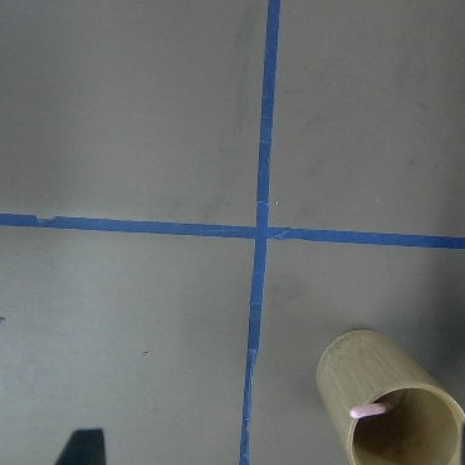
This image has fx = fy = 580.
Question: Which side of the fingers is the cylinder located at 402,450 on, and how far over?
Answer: About 115 millimetres to the right.

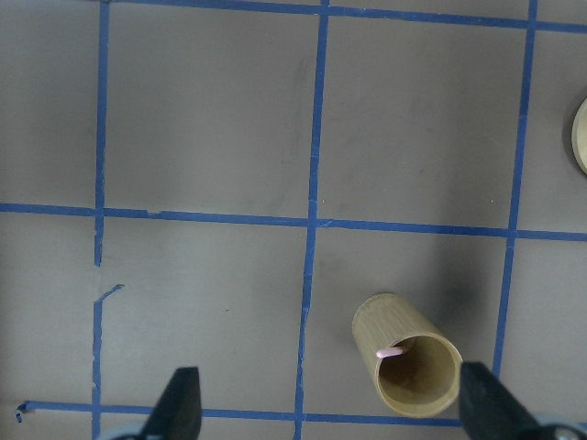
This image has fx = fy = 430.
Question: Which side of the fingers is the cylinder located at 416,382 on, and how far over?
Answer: About 114 millimetres to the right.

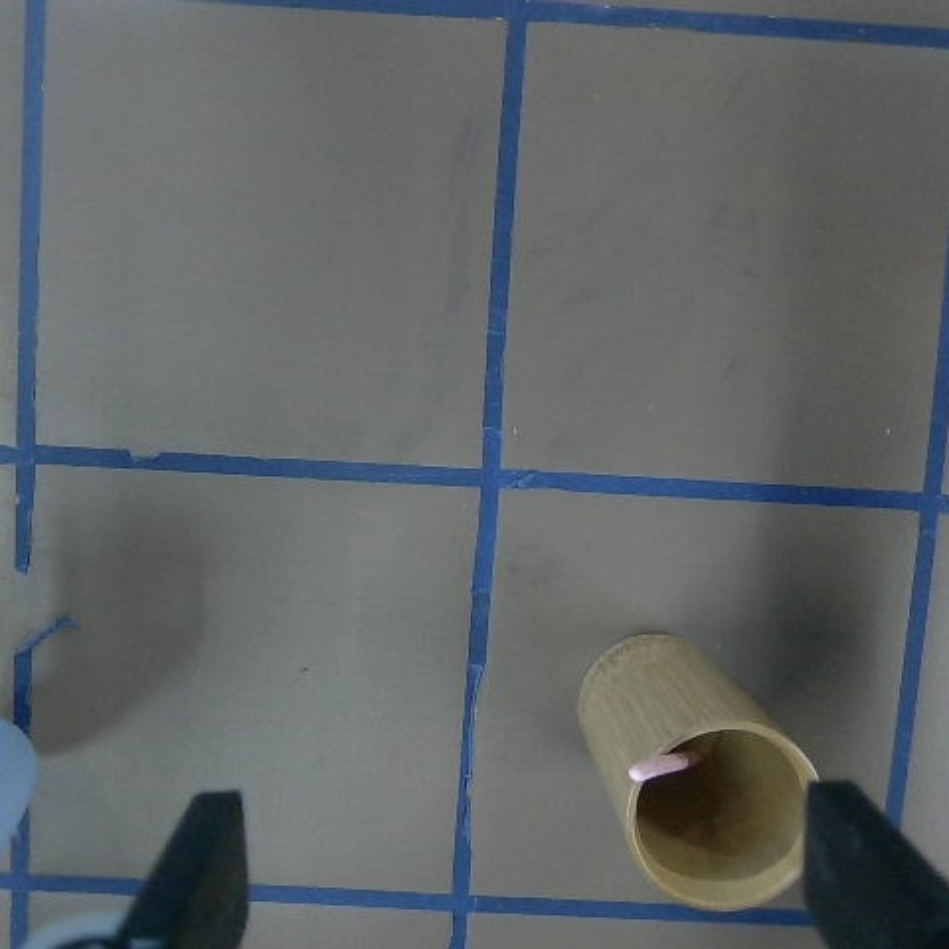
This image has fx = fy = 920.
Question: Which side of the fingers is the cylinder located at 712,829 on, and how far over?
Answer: About 112 millimetres to the right.

